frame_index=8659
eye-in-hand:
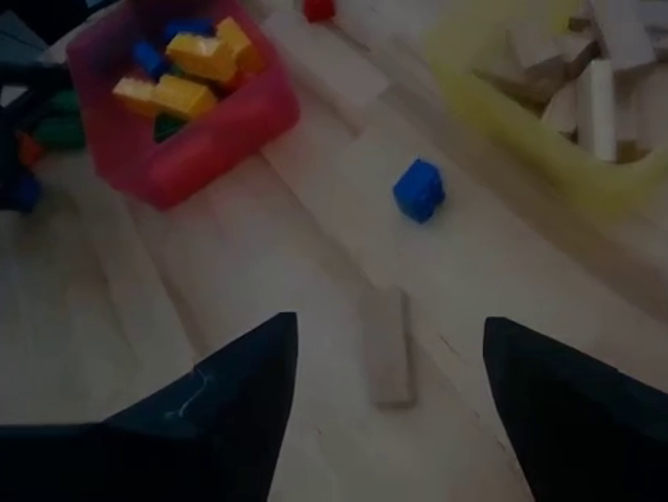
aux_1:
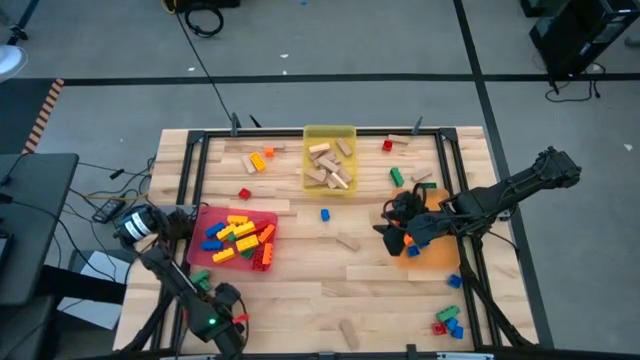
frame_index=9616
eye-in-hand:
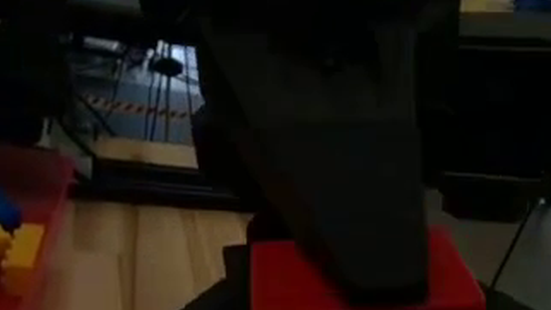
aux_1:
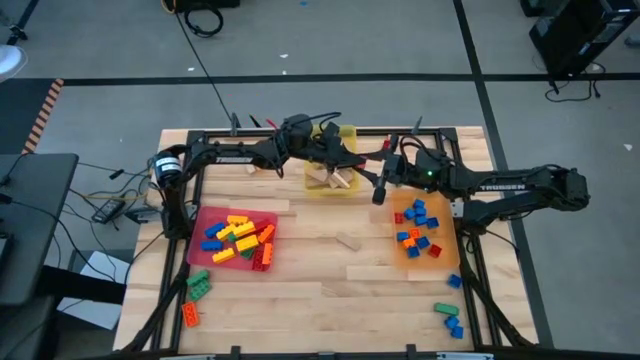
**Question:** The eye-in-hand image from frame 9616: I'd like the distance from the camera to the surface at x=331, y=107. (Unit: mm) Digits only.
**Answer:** 103

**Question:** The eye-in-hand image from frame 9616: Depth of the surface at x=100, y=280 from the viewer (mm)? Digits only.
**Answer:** 507

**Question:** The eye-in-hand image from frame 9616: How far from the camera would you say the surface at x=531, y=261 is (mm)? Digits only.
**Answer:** 2607

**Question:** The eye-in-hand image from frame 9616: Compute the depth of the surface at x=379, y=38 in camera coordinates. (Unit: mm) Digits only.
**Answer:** 120

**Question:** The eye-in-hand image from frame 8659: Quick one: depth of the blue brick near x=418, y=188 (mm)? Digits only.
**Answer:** 313

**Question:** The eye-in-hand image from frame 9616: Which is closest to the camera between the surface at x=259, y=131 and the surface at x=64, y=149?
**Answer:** surface at x=259, y=131

